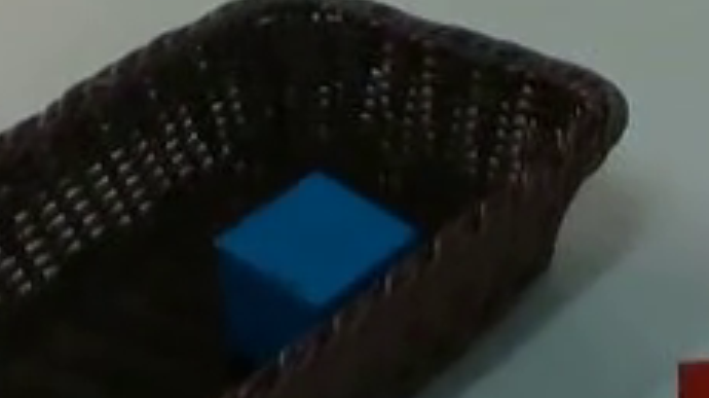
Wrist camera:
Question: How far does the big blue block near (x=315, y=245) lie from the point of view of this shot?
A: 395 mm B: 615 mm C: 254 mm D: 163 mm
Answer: B: 615 mm

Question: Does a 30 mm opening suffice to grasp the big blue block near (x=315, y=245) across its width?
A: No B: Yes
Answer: A: No

